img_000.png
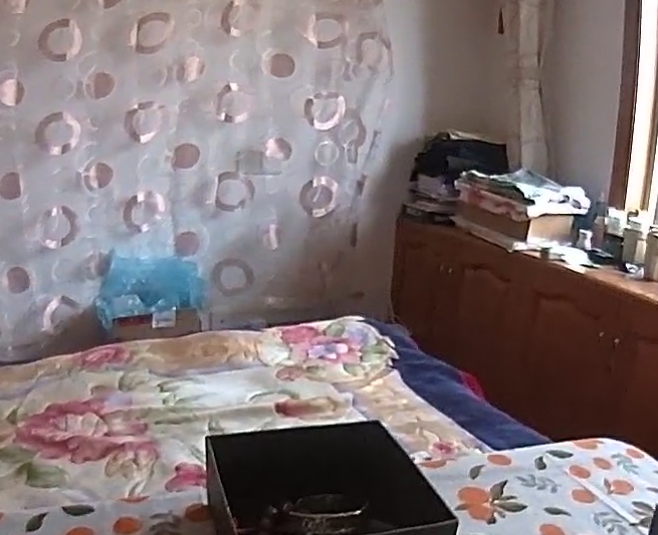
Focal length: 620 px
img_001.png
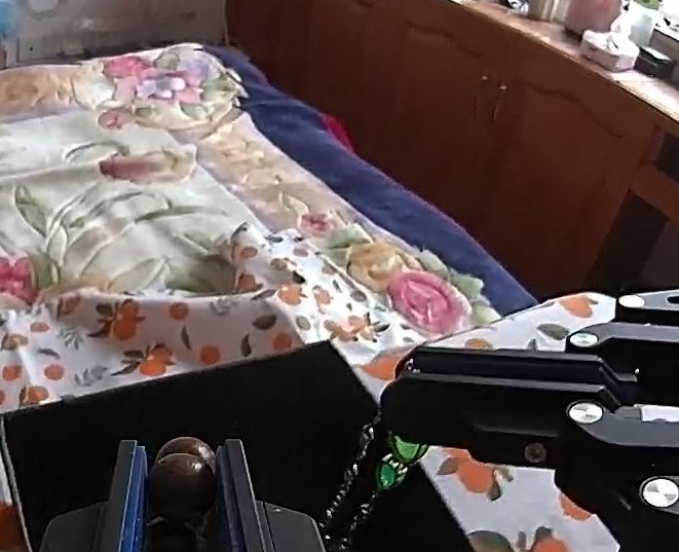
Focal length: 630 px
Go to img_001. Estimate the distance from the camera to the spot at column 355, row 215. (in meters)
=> 0.98 meters.
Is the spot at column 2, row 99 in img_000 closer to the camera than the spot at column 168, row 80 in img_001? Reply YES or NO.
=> NO.
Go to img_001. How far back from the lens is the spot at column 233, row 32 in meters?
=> 2.13 meters.
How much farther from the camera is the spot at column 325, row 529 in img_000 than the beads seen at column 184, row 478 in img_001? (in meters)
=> 0.24 meters.
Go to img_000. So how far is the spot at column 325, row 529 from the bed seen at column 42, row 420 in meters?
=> 0.97 meters.
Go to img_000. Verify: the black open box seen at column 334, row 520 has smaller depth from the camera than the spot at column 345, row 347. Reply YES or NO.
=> YES.
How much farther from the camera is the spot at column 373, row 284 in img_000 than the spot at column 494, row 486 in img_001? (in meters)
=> 2.24 meters.
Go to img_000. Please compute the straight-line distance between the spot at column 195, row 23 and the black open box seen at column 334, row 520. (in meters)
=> 2.03 meters.
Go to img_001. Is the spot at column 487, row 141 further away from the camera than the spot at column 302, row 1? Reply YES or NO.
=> NO.
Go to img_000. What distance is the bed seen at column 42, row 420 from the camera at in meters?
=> 1.13 meters.
